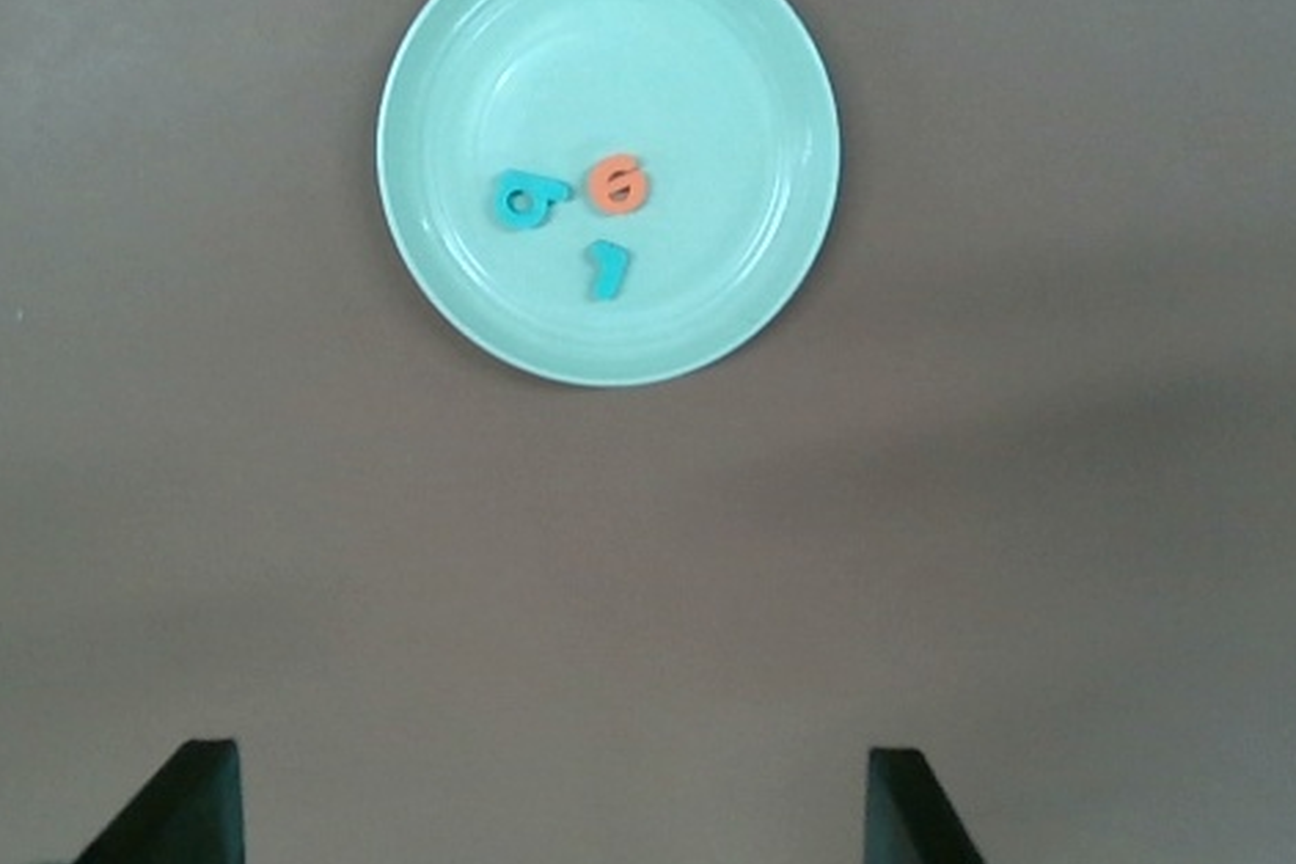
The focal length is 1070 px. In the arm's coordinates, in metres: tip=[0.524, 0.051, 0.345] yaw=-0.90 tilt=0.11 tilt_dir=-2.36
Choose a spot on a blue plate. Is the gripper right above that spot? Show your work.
Blue plate: at (592, 37)
Going straight down, the gripper lands at: (594, 355)
Error right in the image ≈ 0.002 m
Error up in the image ≈ 0.140 m
Image right, in the arm's axes = (cos(yaw), sin(yaw)) = (cos(-0.90), sin(-0.90)) = (0.622, -0.783)
Image up, in the arm's axes = (-sin(yaw), cos(yaw)) = (0.783, 0.622)
Move = error right × image right + error up × image up = 0.002 × (0.622, -0.783) + 0.140 × (0.783, 0.622) = (0.111, 0.086) m
Goal = tip + move = (0.524, 0.051) + (0.111, 0.086) = (0.635, 0.137) m
Length of the move = √(0.111² + 0.086²) = 0.140 m
Lined up (within 0.02 m)? 0.140 ≥ 0.02, so no
